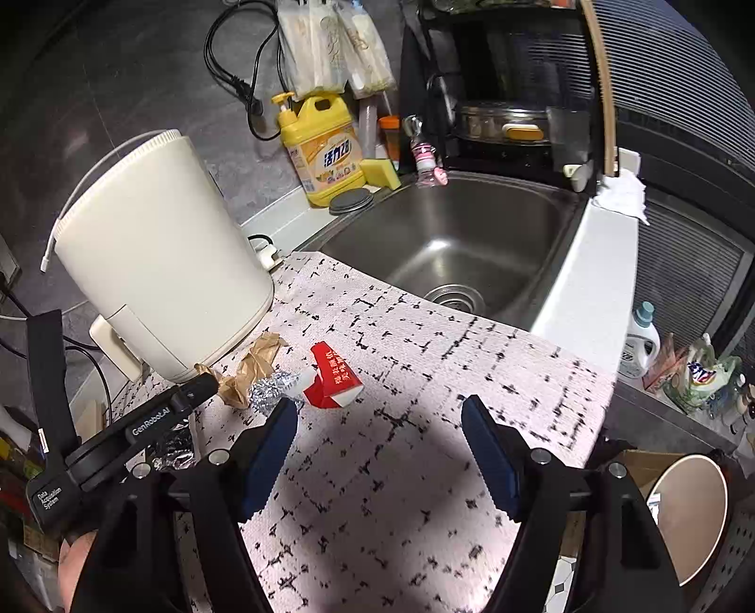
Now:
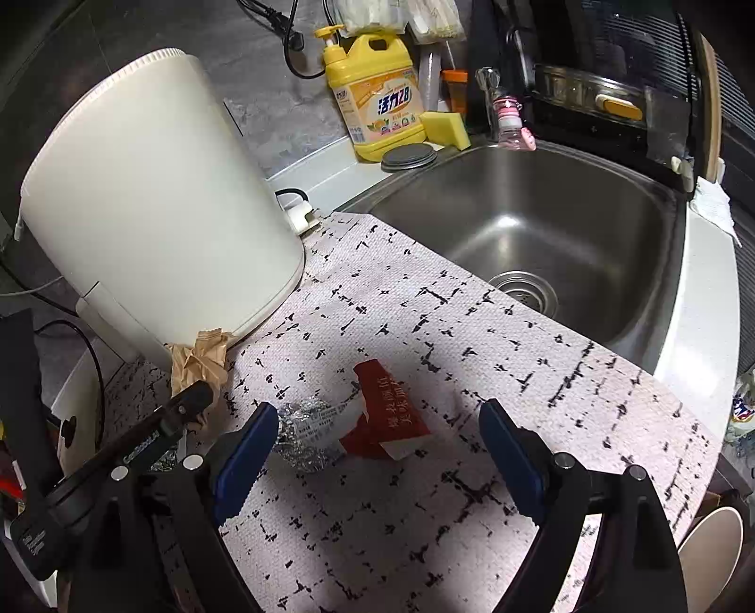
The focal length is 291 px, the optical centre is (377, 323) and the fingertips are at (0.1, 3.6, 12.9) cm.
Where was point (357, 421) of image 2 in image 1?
[314, 379]
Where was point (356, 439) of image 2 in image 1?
[315, 392]
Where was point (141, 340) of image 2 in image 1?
[157, 354]
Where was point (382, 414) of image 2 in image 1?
[330, 376]
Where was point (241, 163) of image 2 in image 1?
[225, 221]
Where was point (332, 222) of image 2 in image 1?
[292, 260]
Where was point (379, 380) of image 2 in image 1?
[326, 354]
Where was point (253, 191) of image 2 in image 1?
[234, 241]
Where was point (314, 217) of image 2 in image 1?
[278, 257]
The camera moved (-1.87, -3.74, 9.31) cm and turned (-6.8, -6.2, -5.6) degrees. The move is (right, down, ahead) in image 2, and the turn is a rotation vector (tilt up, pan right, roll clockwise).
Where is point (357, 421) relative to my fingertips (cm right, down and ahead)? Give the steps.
Same point in image 1: (314, 379)
Lens distortion: small
With the camera's turn undone = (314, 379) rotated by (6.8, 6.2, 5.6) degrees = (344, 339)
Shift in y = 339 - 421 = -82 px
Pixels from centre = 339 - 323 = 16 px
Depth = (focal length * move down - pixels from centre * move ahead) / shift = (291 * (-3.74) - 16 * 9.31) / (-82) = (-1088.34 - 148.96) / (-82) = -1237.3 / (-82) = 15.1 cm
Right of the camera ≈ -1.1 cm
Down from the camera ≈ 5.3 cm
From the fingertips = (right, down, depth) - fingertips = (-1.1, 5.3, 15.1) - (0.1, 3.6, 12.9) = (-1.2, 1.7, 2.2) cm
Between the fingers? no
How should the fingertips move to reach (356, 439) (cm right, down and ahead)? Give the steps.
Same point in image 1: (315, 392)
Lens distortion: small
With the camera's turn undone = (315, 392) rotated by (6.8, 6.2, 5.6) degrees = (344, 351)
Shift in y = 351 - 439 = -88 px
Pixels from centre = 351 - 323 = 28 px
Depth = (focal length * move down - pixels from centre * move ahead) / shift = (291 * (-3.74) - 28 * 9.31) / (-88) = (-1088.34 - 260.68) / (-88) = -1349.02 / (-88) = 15.3 cm
Right of the camera ≈ -1.1 cm
Down from the camera ≈ 6.5 cm
From the fingertips = (right, down, depth) - fingertips = (-1.1, 6.5, 15.3) - (0.1, 3.6, 12.9) = (-1.2, 2.9, 2.4) cm
Between the fingers? no
